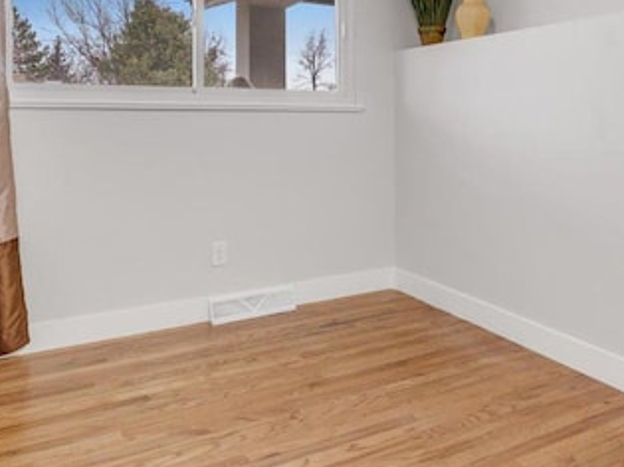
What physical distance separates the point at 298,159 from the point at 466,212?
984mm

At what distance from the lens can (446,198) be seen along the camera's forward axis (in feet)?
11.0

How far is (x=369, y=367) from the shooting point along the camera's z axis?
2726mm

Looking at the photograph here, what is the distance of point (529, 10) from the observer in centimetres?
310

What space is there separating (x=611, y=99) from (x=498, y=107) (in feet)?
2.18

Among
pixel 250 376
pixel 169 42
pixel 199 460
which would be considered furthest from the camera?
pixel 169 42

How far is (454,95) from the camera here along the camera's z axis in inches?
126

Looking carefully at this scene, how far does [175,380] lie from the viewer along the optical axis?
2.65m

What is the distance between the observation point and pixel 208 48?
3.25 meters

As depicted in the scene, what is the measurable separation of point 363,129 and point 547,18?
4.00ft

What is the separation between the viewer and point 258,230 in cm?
344

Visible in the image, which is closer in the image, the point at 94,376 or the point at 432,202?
the point at 94,376

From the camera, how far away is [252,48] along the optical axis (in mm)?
3367

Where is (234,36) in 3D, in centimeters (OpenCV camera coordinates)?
(-42, -108, 331)

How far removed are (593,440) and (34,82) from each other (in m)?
2.75

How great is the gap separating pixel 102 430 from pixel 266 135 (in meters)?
1.70

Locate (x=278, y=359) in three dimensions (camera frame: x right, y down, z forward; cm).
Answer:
(-14, 54, 284)

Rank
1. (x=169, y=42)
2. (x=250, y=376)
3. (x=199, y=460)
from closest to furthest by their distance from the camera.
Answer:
1. (x=199, y=460)
2. (x=250, y=376)
3. (x=169, y=42)

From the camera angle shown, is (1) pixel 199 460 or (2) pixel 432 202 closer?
(1) pixel 199 460

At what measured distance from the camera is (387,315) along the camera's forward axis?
11.1ft

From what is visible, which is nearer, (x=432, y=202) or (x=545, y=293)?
(x=545, y=293)

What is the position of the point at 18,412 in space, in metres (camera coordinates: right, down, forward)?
(-1.04, 0.63, 2.43)

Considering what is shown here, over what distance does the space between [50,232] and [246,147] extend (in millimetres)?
1026
